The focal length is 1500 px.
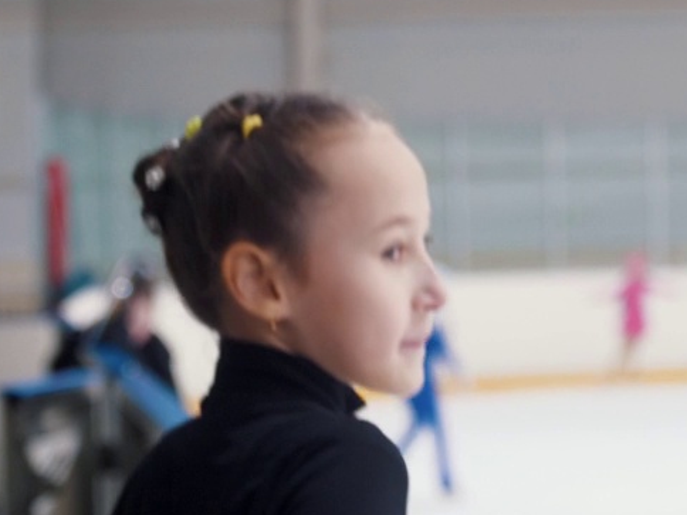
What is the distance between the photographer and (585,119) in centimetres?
1714

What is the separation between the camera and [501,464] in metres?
8.18

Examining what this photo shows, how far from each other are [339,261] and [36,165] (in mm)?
16947

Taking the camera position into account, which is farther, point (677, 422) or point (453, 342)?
point (453, 342)

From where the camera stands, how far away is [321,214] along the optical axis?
0.96 m

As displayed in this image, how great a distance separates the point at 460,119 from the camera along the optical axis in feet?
56.3

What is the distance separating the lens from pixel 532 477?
7619 mm

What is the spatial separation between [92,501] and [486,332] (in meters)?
10.5

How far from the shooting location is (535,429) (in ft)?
34.2

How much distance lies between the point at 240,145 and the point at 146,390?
253cm

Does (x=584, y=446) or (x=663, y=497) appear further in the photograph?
(x=584, y=446)

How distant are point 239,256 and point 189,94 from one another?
16.4 meters

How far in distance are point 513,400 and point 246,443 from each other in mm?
12199

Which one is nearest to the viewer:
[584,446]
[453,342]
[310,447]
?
[310,447]

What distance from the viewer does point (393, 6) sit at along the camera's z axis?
683 inches

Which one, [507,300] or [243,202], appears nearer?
[243,202]

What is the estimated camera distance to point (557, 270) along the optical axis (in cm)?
1643

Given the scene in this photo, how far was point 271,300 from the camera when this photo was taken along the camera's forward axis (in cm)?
101

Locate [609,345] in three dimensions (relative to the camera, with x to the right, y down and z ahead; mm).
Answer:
(2625, 870, 14857)

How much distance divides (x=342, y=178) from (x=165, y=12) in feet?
54.7

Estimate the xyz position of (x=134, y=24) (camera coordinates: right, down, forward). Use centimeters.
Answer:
(-241, -267, 1733)

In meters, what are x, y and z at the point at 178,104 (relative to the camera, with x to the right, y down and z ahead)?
(-1.90, -1.76, 17.29)

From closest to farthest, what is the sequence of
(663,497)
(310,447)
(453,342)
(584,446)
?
(310,447), (663,497), (584,446), (453,342)
